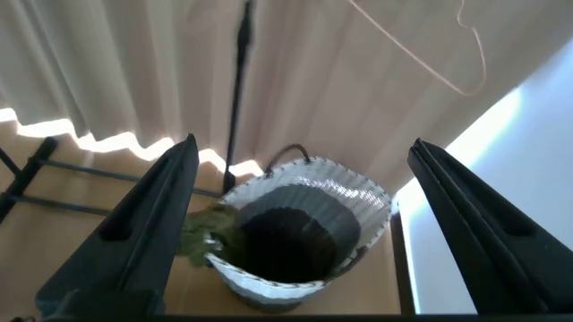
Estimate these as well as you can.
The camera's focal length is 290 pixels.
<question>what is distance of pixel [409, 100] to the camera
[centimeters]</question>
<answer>93.7 cm</answer>
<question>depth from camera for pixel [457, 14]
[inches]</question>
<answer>27.8 in</answer>
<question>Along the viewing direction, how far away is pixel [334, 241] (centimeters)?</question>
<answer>104.5 cm</answer>
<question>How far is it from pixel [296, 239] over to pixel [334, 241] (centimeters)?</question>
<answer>14.2 cm</answer>
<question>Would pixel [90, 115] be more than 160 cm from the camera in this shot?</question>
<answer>no</answer>
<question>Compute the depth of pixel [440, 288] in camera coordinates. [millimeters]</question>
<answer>965 mm</answer>
